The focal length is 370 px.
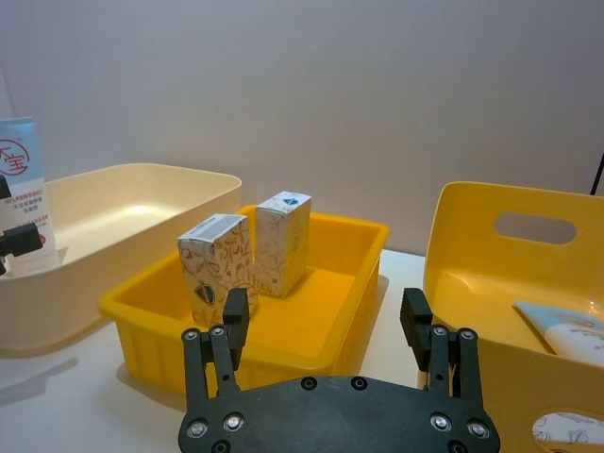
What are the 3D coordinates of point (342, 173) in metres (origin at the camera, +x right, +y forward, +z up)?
(0.053, 0.513, 0.073)

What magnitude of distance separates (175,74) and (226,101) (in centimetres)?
9.7

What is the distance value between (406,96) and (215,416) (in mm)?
425

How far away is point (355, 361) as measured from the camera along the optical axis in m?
0.320

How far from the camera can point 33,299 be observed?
294 millimetres

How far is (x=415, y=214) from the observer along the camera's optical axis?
494 millimetres

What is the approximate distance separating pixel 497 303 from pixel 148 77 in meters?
0.583

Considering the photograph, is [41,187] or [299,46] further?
[299,46]

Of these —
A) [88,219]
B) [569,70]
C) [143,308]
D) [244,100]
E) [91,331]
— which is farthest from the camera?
[88,219]

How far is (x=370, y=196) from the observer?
51.0cm

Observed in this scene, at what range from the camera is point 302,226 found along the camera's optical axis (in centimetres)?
39.3

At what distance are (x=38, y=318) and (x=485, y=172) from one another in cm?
48.0

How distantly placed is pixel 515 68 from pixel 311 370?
38.3 cm

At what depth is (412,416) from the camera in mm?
106

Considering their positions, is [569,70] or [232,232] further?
[569,70]

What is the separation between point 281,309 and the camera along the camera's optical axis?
0.381 m

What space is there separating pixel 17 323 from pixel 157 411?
14.1 centimetres

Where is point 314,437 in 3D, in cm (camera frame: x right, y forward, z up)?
(0.3, 10.4, -6.0)

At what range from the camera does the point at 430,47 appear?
0.418 metres

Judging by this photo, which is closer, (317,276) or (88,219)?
(317,276)

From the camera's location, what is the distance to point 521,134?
41.5 centimetres

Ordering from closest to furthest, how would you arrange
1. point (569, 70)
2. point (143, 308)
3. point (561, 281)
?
point (143, 308), point (569, 70), point (561, 281)

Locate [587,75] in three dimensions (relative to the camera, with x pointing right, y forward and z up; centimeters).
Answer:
(28.9, 37.5, 15.3)
